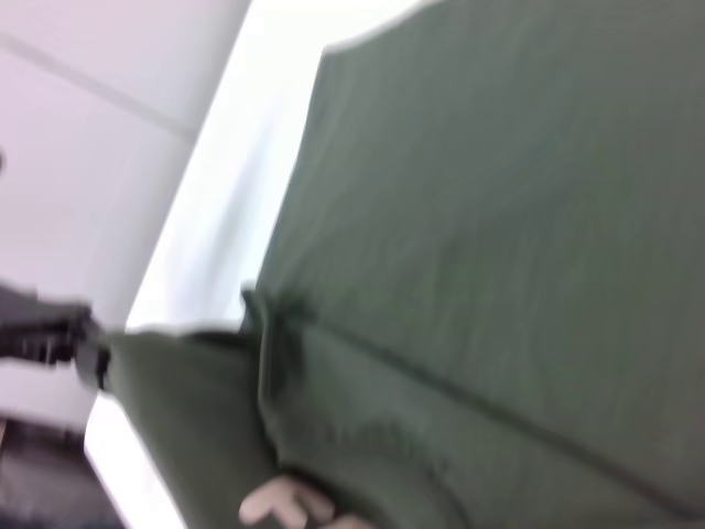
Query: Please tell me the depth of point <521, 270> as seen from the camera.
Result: about 34 cm
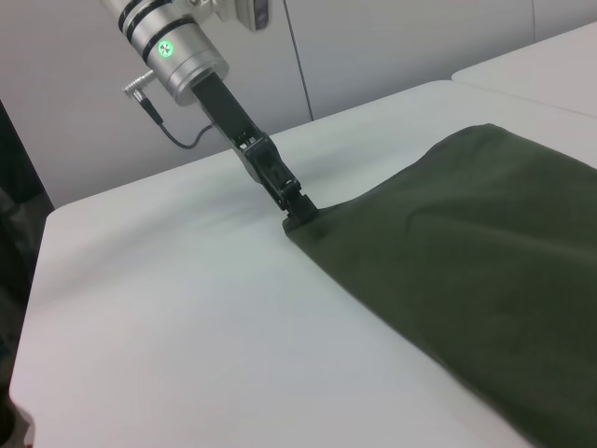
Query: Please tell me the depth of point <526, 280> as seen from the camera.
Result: about 37 cm
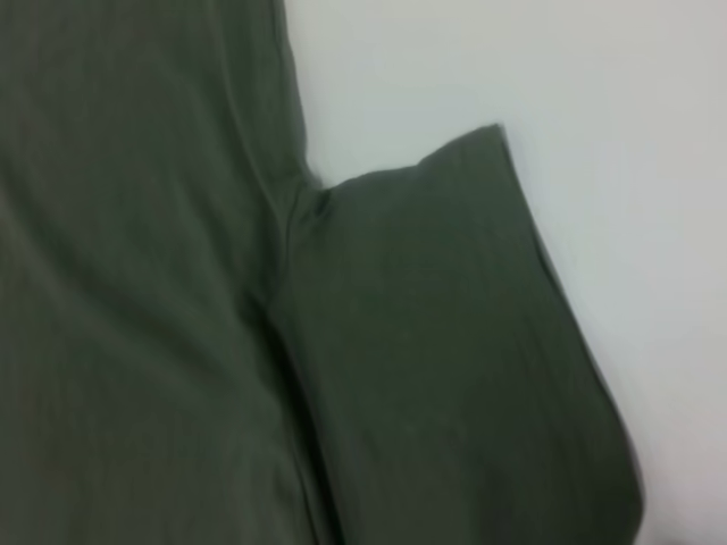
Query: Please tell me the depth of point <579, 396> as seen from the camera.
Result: about 22 cm
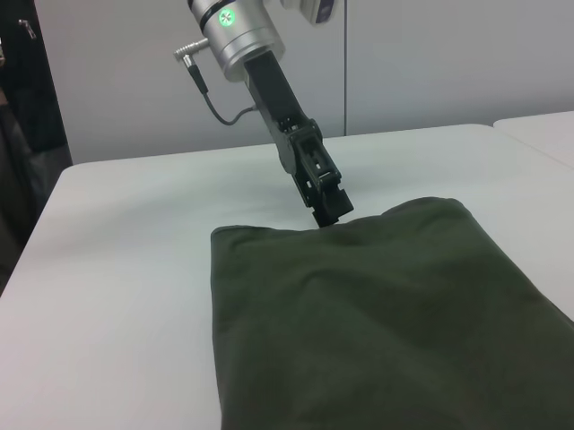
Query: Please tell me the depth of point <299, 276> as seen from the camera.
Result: about 43 cm
